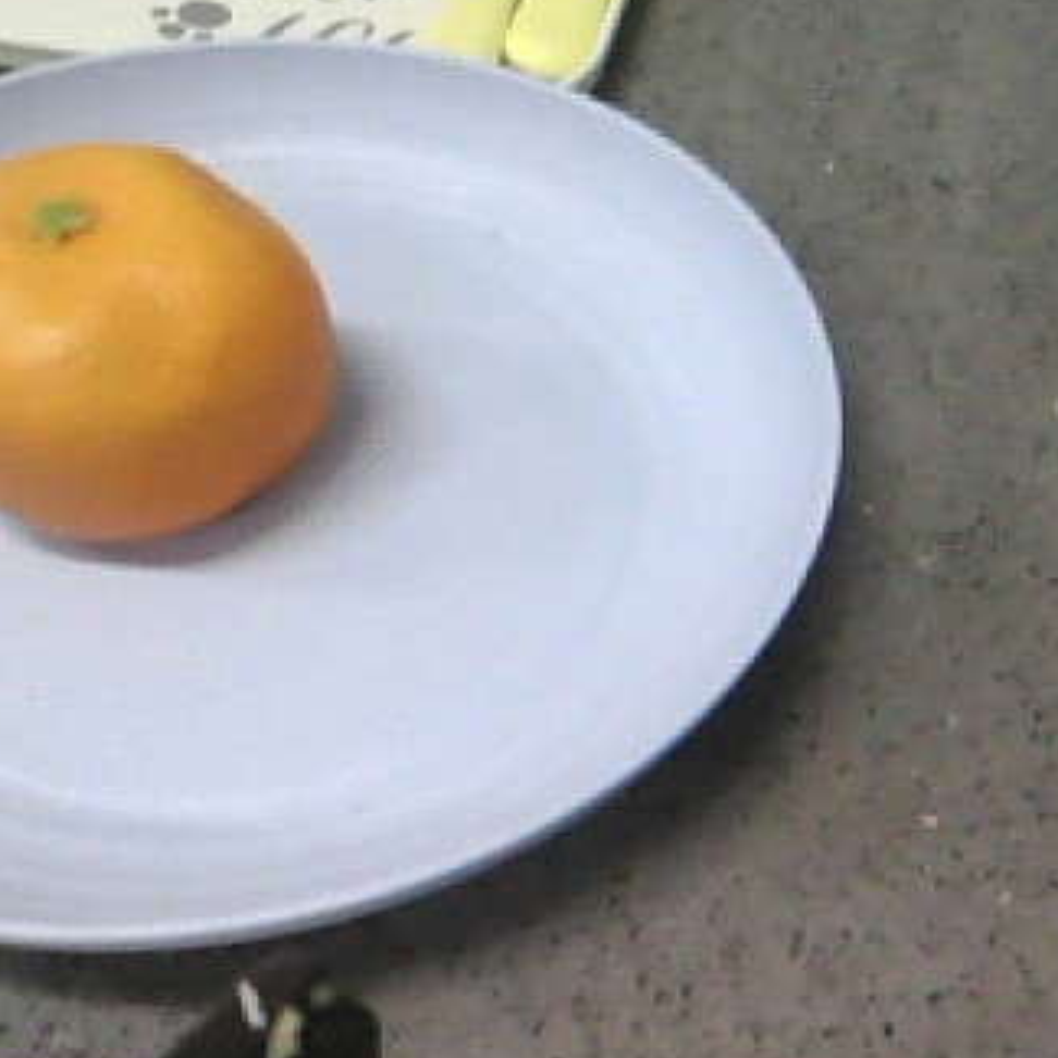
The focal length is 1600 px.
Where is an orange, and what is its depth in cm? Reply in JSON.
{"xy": [115, 347], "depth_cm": 27.0}
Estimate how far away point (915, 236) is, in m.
0.38
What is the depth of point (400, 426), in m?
0.33
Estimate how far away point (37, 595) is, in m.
0.30
